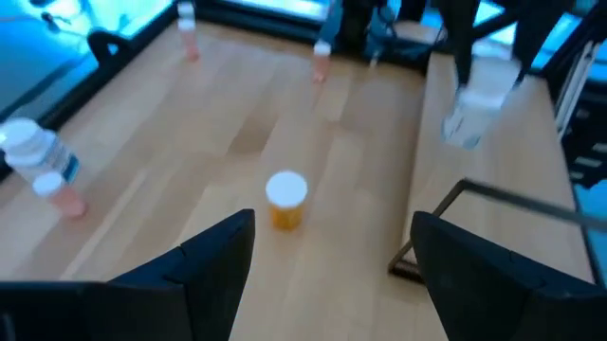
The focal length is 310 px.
Is the spot at pixel column 213, row 231 less than 18cm from the camera? (Y/N)
=> Y
Looking at this photo, what's the depth of the spot at pixel column 181, row 88? Give it in cm.
=> 51.0
If I drew a straight line from the spot at pixel column 473, row 85 to the orange bottle at column 285, row 198, how long would it be? Give it in cm.
=> 20.5
Which one is more distant from the lens: the orange bottle at column 285, row 198 or the spot at pixel column 473, row 85?
=> orange bottle at column 285, row 198
what is distance of the spot at pixel column 32, row 299 to the camera
Give it in cm.
=> 3.5
Which one is closer to the lens, the spot at pixel column 184, row 278 or the spot at pixel column 454, row 54, in this image?
=> spot at pixel column 184, row 278
What is the depth value of the spot at pixel column 376, row 284? Give it in cm.
=> 34.4
